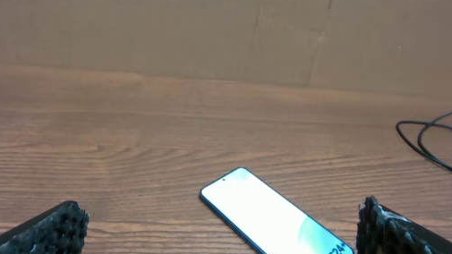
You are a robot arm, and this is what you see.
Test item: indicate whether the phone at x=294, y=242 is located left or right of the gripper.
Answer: Right, no doubt.
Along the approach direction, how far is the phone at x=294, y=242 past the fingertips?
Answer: Something like 130 millimeters.
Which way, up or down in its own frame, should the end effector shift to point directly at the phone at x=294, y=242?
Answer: Shift down.
